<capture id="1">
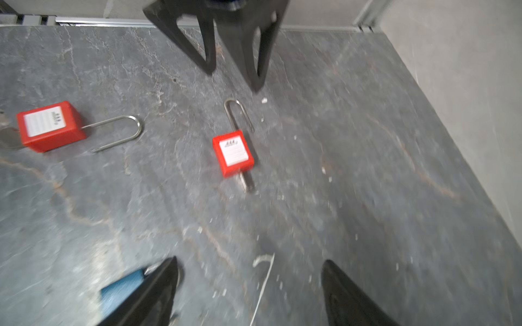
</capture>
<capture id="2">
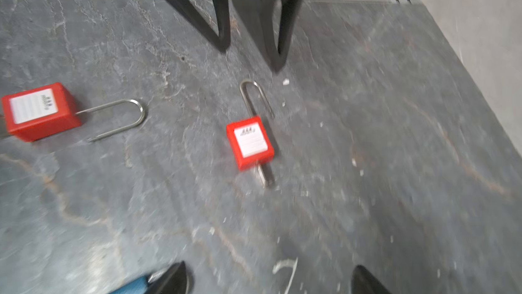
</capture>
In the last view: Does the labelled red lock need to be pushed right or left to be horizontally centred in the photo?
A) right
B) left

A

